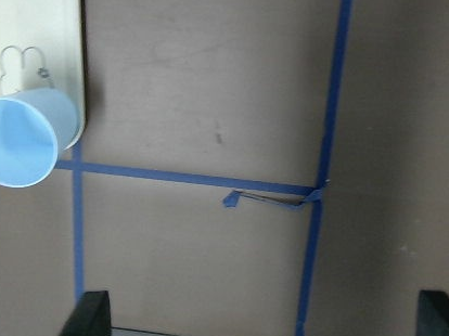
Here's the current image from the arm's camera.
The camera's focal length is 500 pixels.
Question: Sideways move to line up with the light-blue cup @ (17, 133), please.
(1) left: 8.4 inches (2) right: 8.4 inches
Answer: 1

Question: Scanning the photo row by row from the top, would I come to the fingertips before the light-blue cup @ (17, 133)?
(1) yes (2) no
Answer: 2

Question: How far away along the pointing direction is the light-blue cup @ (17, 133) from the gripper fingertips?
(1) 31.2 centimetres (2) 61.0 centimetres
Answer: 1

